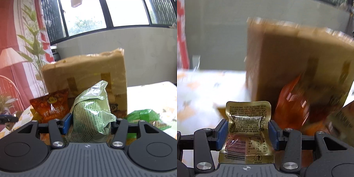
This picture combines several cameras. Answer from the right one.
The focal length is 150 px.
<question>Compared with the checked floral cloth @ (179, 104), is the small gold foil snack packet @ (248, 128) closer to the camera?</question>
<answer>yes</answer>
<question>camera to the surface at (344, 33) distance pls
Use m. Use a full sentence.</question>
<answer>From the viewpoint of this photo, the surface at (344, 33) is 1.797 m away.</answer>
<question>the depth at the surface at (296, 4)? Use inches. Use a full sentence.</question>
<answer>In this image, the depth of the surface at (296, 4) is roughly 56.7 in.</answer>
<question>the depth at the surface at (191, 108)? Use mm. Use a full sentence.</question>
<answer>The surface at (191, 108) lies at roughly 357 mm from the camera.</answer>
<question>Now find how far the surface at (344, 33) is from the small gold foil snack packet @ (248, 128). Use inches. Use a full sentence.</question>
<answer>Taking depth into account, the small gold foil snack packet @ (248, 128) and the surface at (344, 33) are 86.6 in apart.</answer>
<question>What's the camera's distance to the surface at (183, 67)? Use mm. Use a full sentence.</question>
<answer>Measured from the camera, the surface at (183, 67) is 712 mm away.</answer>
